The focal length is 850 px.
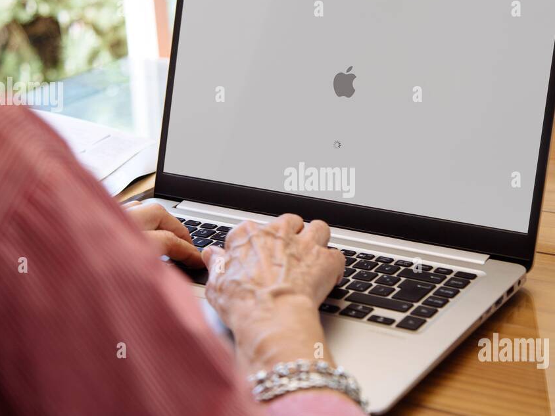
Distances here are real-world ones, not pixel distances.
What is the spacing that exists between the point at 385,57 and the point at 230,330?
362 millimetres

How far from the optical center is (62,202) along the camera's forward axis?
0.40 metres

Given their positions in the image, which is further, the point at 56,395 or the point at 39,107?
the point at 39,107

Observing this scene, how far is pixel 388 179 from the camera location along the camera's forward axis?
2.99ft

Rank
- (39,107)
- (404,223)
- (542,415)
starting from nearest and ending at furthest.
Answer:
(542,415) → (404,223) → (39,107)

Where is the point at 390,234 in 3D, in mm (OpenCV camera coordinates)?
(122, 28, 909)

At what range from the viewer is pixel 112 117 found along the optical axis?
137 cm

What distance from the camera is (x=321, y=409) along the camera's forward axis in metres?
0.57

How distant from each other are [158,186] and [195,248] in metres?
0.21

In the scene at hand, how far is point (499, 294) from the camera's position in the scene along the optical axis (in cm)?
77

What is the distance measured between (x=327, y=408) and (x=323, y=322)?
0.18 metres

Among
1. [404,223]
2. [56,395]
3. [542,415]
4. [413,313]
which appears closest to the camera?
[56,395]

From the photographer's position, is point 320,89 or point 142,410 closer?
point 142,410

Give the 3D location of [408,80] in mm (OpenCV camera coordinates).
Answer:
(139, -136, 903)

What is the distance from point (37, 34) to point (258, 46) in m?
2.59

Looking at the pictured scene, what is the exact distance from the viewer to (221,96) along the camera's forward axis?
102 centimetres

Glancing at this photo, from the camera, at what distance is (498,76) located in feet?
2.78

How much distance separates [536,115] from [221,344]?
1.65ft

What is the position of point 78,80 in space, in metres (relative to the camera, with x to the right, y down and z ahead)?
(-0.36, -0.23, 1.58)

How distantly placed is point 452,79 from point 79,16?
286cm

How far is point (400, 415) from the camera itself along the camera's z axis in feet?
2.12

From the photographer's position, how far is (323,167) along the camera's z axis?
3.14ft

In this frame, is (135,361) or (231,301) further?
(231,301)
